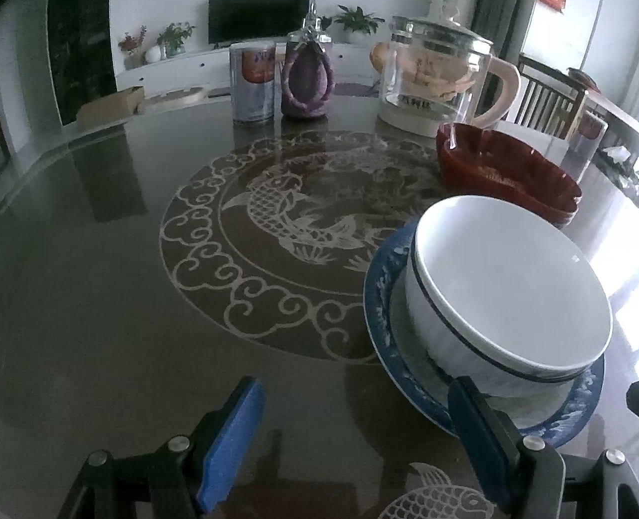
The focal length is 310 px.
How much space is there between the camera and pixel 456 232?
0.525 ft

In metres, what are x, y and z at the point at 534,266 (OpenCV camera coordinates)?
(0.125, 0.000, 0.149)

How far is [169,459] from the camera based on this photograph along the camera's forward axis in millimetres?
61

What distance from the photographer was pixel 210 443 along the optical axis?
0.070 m

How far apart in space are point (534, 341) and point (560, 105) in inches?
87.82

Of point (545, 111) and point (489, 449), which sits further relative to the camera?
point (545, 111)

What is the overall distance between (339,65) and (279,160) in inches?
101.34

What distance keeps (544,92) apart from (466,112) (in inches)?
78.04

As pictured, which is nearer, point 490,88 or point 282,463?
point 282,463

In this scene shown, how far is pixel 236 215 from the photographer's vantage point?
0.259 metres

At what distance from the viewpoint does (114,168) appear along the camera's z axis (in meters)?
0.341

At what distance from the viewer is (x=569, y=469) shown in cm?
4.6

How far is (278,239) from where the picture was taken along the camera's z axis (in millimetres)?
238

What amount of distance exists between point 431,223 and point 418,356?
0.066 meters

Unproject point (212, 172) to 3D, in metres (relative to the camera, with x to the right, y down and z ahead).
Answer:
(-0.117, -0.097, 0.313)

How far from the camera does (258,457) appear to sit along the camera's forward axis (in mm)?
128

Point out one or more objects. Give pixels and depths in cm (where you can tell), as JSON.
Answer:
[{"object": "purple bottle", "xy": [308, 84], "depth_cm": 37.4}, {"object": "can", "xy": [253, 84], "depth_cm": 36.7}, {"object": "white bowl", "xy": [510, 292], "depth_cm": 14.9}, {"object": "glass kettle", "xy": [430, 87]}, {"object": "blue-and-white plate", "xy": [385, 307], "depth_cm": 14.6}]

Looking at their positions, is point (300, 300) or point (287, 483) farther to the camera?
point (300, 300)
